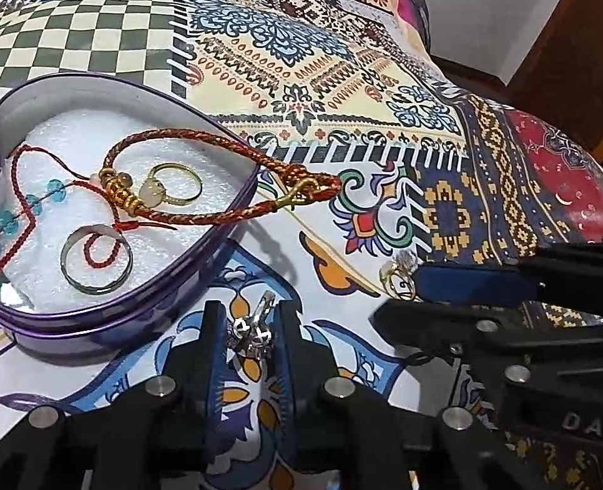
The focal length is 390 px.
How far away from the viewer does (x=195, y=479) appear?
0.291 feet

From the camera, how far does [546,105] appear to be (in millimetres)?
1603

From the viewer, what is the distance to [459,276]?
158 millimetres

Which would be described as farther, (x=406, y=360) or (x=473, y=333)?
(x=406, y=360)

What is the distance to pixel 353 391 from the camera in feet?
0.262

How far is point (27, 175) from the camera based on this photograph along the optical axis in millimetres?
103

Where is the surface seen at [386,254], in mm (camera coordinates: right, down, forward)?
(40, 5, 178)

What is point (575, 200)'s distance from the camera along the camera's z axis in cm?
24.2

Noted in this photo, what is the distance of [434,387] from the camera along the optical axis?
0.141 meters

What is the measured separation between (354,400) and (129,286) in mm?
66

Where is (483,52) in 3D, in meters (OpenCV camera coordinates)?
(1.028, -1.012, 1.734)

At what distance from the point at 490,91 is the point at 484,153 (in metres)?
2.061

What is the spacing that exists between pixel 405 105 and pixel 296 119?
8.2 centimetres

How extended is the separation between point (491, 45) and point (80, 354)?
2237mm

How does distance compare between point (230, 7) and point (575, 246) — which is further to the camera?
point (230, 7)

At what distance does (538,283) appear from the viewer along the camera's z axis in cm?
14.1

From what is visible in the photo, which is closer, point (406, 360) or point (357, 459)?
point (357, 459)
